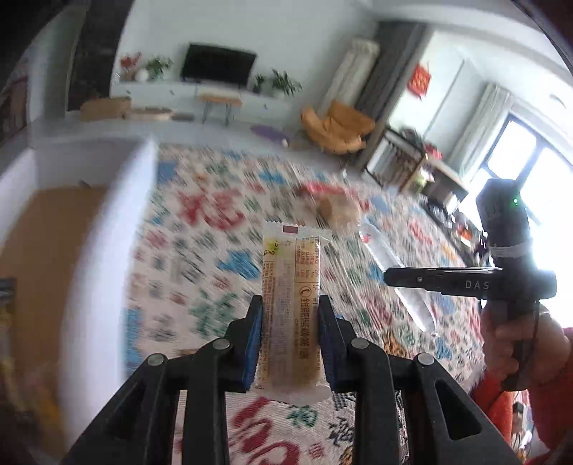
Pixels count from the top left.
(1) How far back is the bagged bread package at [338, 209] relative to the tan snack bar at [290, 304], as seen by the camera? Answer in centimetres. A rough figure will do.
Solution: 33 centimetres.
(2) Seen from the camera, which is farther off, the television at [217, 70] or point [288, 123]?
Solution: Point [288, 123].
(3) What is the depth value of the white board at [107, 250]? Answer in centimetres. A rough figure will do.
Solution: 14 centimetres.
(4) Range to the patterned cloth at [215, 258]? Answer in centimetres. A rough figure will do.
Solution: 30 centimetres.
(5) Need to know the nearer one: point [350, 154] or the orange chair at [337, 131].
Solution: The orange chair at [337, 131].
